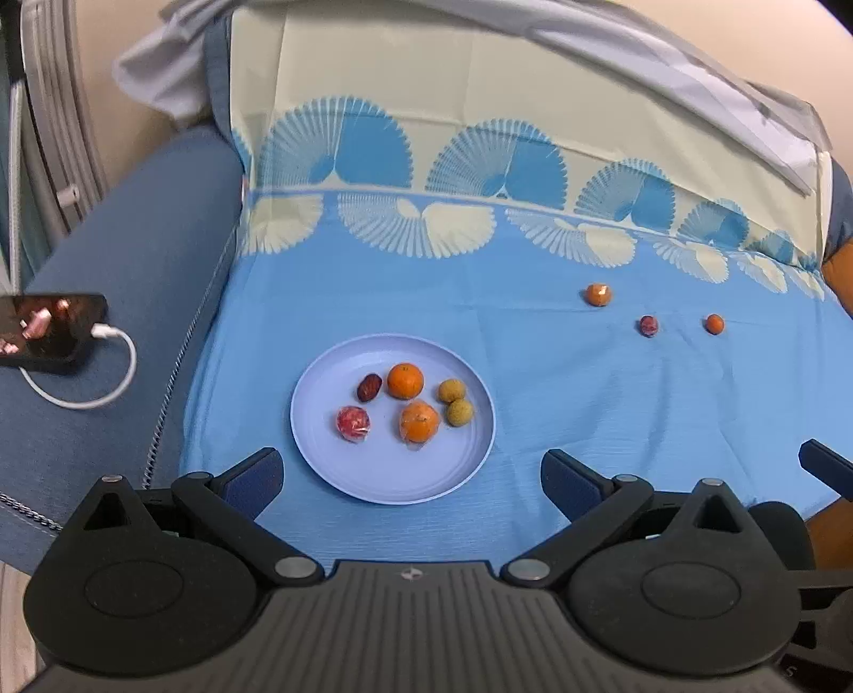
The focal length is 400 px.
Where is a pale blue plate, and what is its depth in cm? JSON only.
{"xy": [326, 458], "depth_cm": 35.7}
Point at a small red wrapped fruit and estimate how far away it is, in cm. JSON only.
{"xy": [649, 325], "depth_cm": 52.1}
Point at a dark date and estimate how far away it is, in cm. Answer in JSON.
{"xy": [368, 388], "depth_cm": 40.2}
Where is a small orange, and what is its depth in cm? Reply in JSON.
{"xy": [715, 323], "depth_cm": 54.2}
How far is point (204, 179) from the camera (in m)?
0.47
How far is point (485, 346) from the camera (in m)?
0.49
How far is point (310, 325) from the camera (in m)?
0.48
